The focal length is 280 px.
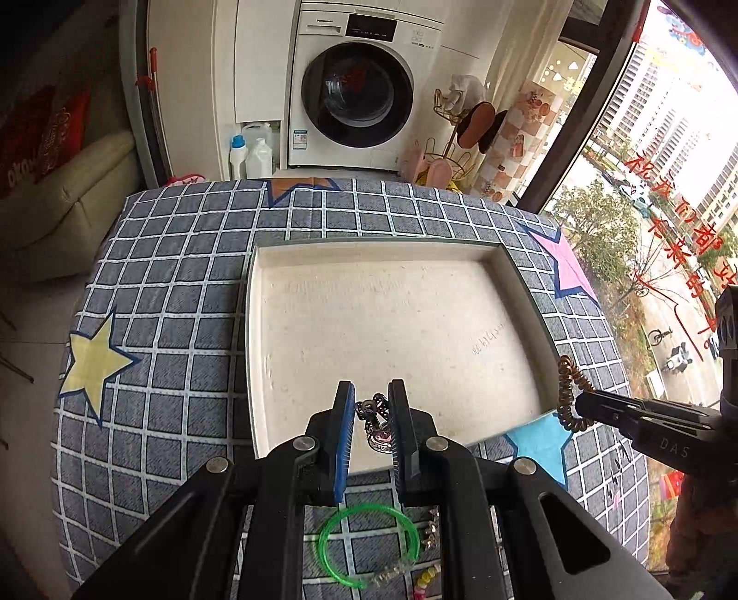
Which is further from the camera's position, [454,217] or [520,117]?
[520,117]

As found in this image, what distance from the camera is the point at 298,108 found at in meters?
0.998

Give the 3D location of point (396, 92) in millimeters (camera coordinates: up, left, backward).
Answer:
(856, -94, -846)

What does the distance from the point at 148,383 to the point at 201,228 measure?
199mm

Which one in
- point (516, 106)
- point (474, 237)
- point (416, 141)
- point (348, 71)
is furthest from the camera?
point (416, 141)

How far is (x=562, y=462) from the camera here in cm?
22.3

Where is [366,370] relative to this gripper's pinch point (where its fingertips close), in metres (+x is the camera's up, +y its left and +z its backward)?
(-0.012, 0.005, -0.111)

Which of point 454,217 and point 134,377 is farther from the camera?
point 454,217

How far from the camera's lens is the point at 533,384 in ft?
0.868

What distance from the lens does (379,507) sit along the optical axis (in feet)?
0.580

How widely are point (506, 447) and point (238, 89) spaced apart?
147.9 cm

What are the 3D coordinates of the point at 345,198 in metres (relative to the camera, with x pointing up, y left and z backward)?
(0.158, 0.036, -0.361)

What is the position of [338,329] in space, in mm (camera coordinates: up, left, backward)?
(-13, 31, -258)

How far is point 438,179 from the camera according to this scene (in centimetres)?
118.5

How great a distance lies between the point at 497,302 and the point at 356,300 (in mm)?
167

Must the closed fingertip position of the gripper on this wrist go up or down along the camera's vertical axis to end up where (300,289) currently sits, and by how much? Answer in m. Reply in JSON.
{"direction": "up", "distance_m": 0.060}

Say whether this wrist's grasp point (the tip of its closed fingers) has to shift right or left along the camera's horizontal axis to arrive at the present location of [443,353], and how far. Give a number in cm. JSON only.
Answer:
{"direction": "right", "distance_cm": 6.8}

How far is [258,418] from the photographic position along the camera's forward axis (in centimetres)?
18.8

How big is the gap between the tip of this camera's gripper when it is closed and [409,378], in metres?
0.121

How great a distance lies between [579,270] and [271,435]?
52.2 cm

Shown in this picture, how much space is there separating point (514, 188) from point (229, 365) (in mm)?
1180

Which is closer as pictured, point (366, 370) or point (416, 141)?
point (366, 370)

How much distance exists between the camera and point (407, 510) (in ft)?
0.613

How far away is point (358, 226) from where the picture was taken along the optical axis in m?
0.339

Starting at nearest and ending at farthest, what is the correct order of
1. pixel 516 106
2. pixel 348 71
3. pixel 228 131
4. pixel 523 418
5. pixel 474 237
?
pixel 523 418 < pixel 474 237 < pixel 516 106 < pixel 348 71 < pixel 228 131

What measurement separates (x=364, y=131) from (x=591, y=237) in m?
1.070

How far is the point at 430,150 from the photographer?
1267 millimetres
